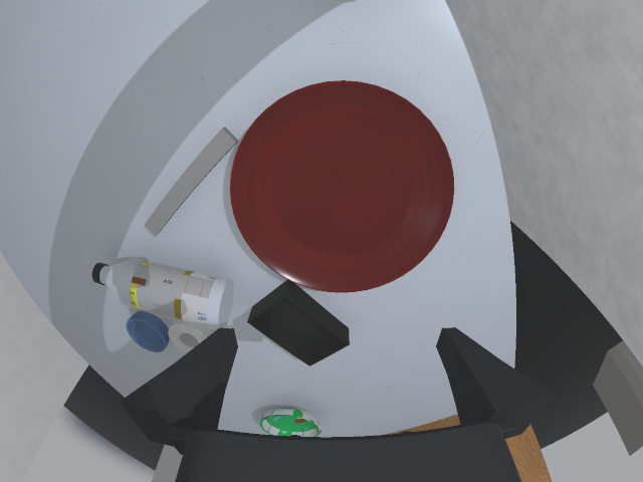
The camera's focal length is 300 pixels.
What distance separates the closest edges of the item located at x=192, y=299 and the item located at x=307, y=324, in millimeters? 26
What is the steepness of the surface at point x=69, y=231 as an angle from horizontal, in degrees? 0
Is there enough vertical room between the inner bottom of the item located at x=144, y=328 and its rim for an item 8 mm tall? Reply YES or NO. YES
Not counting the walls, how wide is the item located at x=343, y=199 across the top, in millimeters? 227
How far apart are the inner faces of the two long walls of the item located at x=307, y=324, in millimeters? 69
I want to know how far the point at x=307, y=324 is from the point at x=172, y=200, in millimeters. 239
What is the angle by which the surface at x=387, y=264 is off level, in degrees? 25
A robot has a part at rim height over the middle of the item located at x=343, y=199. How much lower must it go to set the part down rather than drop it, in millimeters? 20
